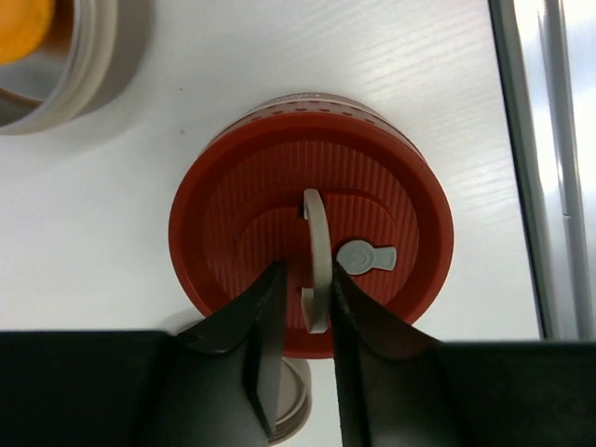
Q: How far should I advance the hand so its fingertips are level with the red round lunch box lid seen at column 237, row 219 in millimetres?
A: 15 millimetres.
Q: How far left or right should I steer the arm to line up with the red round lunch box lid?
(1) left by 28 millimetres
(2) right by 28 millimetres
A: 1
